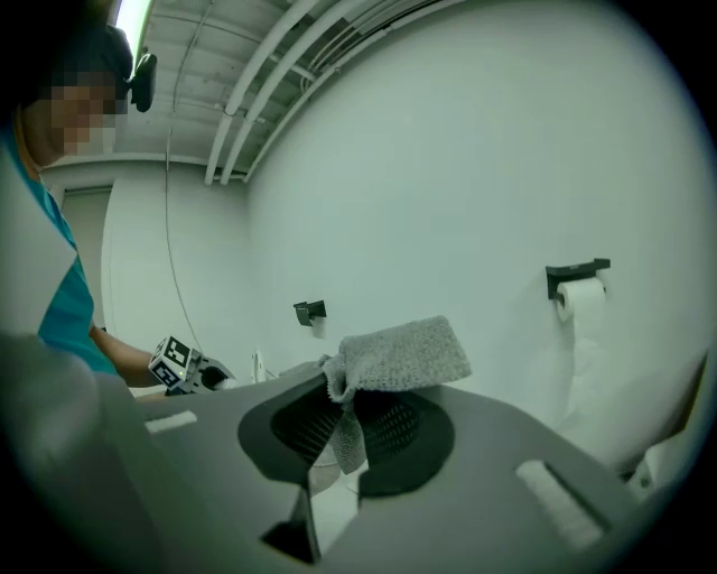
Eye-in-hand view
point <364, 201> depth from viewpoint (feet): 2.3
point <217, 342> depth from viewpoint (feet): 4.3
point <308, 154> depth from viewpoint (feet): 3.0
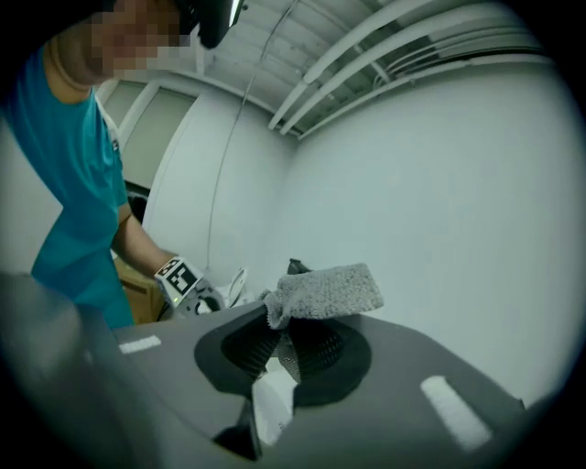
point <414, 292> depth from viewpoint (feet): 1.3
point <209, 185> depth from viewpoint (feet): 4.9
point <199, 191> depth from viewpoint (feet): 4.8
